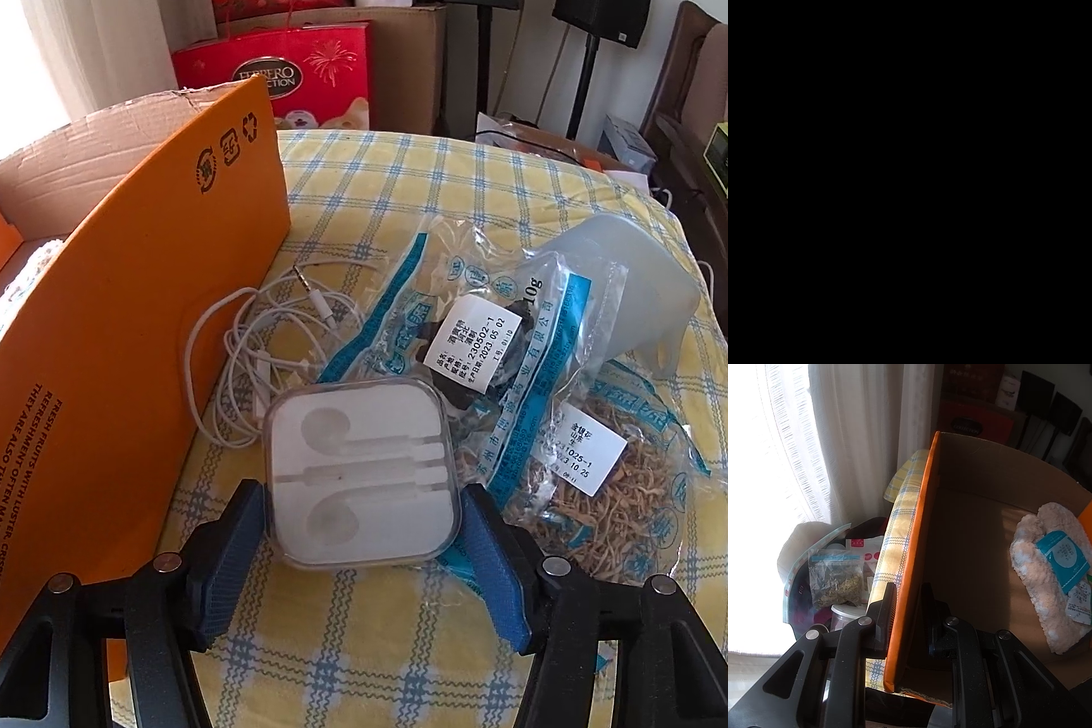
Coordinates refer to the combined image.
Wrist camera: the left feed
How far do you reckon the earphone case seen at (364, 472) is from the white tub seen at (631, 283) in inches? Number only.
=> 4.7
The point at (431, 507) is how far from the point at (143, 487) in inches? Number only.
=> 3.7
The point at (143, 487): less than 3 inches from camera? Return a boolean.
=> false
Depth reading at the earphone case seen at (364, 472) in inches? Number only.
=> 4.6
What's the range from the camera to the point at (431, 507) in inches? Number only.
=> 4.3
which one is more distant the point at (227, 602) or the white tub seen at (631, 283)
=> white tub seen at (631, 283)
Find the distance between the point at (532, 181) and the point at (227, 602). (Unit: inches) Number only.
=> 11.7
